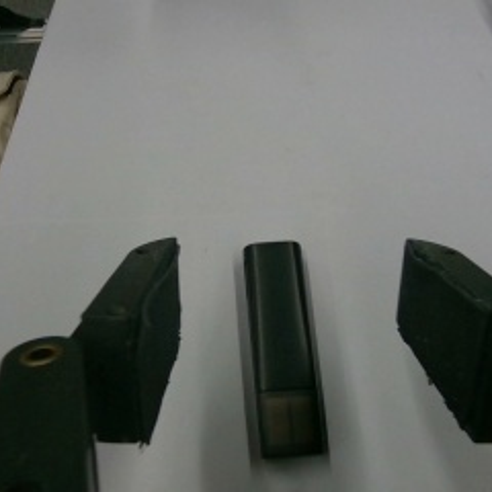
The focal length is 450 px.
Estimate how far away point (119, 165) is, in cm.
17.2
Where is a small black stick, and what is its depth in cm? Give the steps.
Pixel: (283, 343)
Opposite edges: (267, 243), (294, 455)
Span in pixels = √((294 - 267)² + (455 - 243)²) = 214 px
Real span ≈ 6.0 cm
Depth = focal length × real span / span in pixels = 450 × 6.0 / 214 = 12.6 cm
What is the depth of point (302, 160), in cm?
17.1
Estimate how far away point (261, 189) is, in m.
0.16
